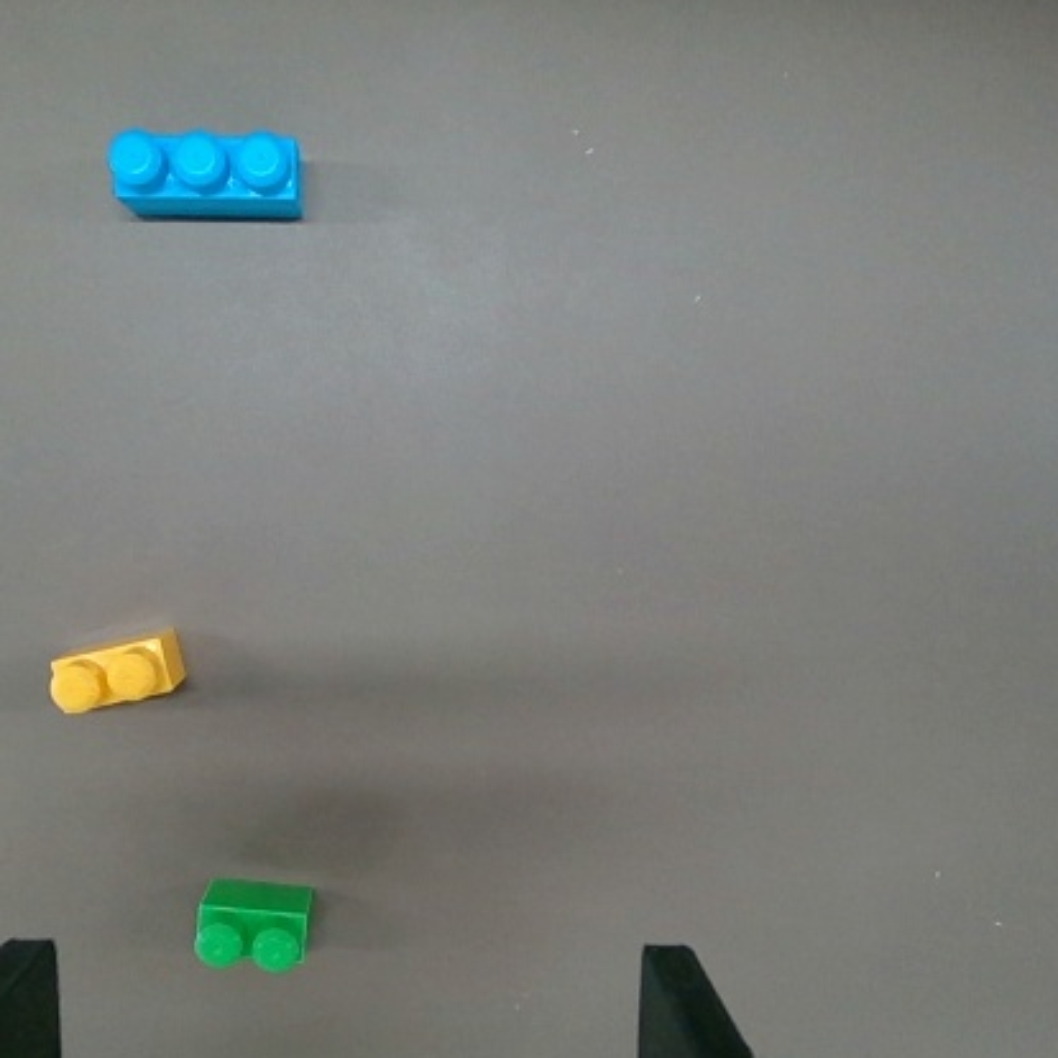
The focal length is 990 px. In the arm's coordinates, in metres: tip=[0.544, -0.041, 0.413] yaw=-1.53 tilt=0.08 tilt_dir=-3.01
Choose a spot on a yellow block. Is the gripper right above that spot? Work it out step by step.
Yellow block: pixel (118, 673)
Going straight down, the gripper lands at: (393, 580)
Offset right in the picture ≈ -0.148 m
Offset up in the picture ≈ -0.039 m
Picture right, in the arm's axes = (cos(yaw), sin(yaw)) = (cos(-1.53), sin(-1.53)) = (0.041, -0.999)
Picture up, in the arm's axes = (-sin(yaw), cos(yaw)) = (0.999, 0.041)
Move = offset right · picture right + offset up · picture up = -0.148 · (0.041, -0.999) + (-0.039) · (0.999, 0.041) = (-0.045, 0.146) m
Goal = tip + move = (0.544, -0.041) + (-0.045, 0.146) = (0.499, 0.105) m
Distance to move = √((-0.045)² + 0.146²) = 0.153 m
Lined up (within 0.02 m)? 0.153 ≥ 0.02, so no
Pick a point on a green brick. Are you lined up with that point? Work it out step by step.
Green brick: pixel (256, 926)
Going straight down, the gripper lands at: (393, 580)
Offset right in the picture ≈ -0.082 m
Offset up in the picture ≈ -0.190 m
Picture right, in the arm's axes = (cos(yaw), sin(yaw)) = (cos(-1.53), sin(-1.53)) = (0.041, -0.999)
Picture up, in the arm's axes = (-sin(yaw), cos(yaw)) = (0.999, 0.041)
Move = offset right · picture right + offset up · picture up = -0.082 · (0.041, -0.999) + (-0.190) · (0.999, 0.041) = (-0.193, 0.074) m
Goal = tip + move = (0.544, -0.041) + (-0.193, 0.074) = (0.351, 0.033) m
Distance to move = √((-0.193)² + 0.074²) = 0.207 m
Lined up (within 0.02 m)? 0.207 ≥ 0.02, so no
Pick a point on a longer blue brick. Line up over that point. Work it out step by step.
Longer blue brick: pixel (205, 175)
Going straight down, the gripper lands at: (393, 580)
Offset right in the picture ≈ -0.088 m
Offset up in the picture ≈ 0.218 m
Picture right, in the arm's axes = (cos(yaw), sin(yaw)) = (cos(-1.53), sin(-1.53)) = (0.041, -0.999)
Picture up, in the arm's axes = (-sin(yaw), cos(yaw)) = (0.999, 0.041)
Move = offset right · picture right + offset up · picture up = -0.088 · (0.041, -0.999) + 0.218 · (0.999, 0.041) = (0.214, 0.097) m
Goal = tip + move = (0.544, -0.041) + (0.214, 0.097) = (0.758, 0.056) m
Distance to move = √(0.214² + 0.097²) = 0.235 m
Lined up to begin with (within 0.02 m)? 0.235 ≥ 0.02, so no
